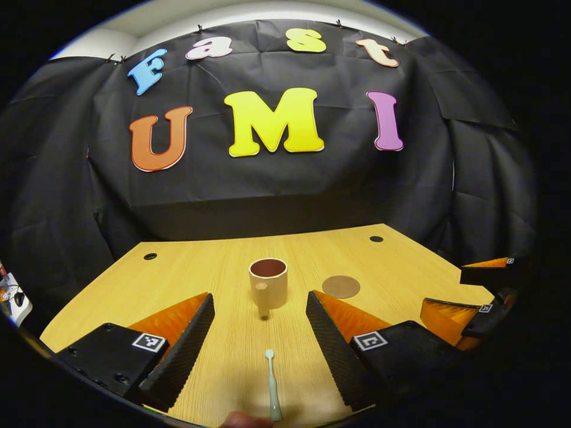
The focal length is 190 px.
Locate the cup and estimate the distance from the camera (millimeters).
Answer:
[267,283], 280 millimeters

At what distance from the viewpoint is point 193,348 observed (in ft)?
0.248

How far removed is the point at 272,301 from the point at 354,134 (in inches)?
24.72

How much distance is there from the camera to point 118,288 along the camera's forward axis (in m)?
0.288

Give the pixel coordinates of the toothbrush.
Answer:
(272,383)

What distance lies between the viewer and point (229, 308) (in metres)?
0.301

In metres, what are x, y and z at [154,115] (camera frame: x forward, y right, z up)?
(0.499, -0.487, 0.443)

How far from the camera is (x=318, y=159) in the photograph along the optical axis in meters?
0.592

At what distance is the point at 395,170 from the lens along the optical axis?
0.633m

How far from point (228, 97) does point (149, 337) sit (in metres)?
0.719

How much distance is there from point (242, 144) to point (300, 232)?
1.290ft

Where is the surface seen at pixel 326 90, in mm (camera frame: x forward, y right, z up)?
(546, 167, 515)

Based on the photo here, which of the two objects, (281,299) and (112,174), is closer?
(281,299)

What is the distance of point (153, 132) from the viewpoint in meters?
0.509

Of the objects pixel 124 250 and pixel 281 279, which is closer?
pixel 281 279

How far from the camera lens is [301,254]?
50.6 cm

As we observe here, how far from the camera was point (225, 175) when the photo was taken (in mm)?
566

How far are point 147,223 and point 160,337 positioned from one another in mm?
667
